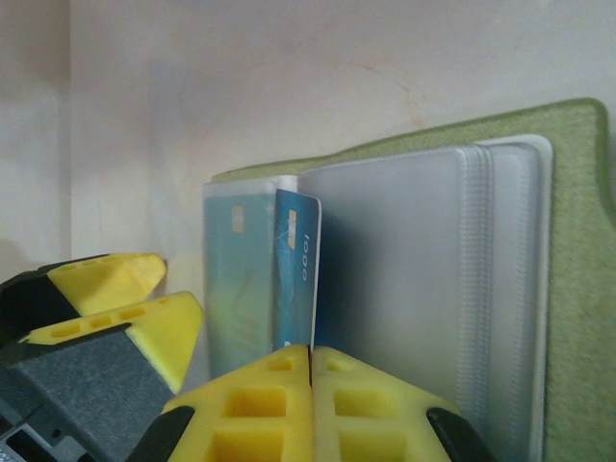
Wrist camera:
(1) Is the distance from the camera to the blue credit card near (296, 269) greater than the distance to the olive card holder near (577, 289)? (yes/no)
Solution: yes
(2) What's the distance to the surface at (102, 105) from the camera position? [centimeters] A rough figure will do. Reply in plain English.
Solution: Relative to the camera, the surface at (102, 105) sits at a depth of 39 centimeters.
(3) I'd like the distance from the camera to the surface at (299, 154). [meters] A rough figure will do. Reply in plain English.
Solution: Along the camera's viewing axis, the surface at (299, 154) is 0.14 meters out.
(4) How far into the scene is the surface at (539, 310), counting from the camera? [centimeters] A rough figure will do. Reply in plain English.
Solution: Relative to the camera, the surface at (539, 310) sits at a depth of 8 centimeters.
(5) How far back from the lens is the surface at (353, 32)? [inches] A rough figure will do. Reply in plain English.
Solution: Measured from the camera, the surface at (353, 32) is 5 inches away.
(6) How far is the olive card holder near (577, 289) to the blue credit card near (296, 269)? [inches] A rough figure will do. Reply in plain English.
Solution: Straight-line distance, the olive card holder near (577, 289) to the blue credit card near (296, 269): 3 inches.
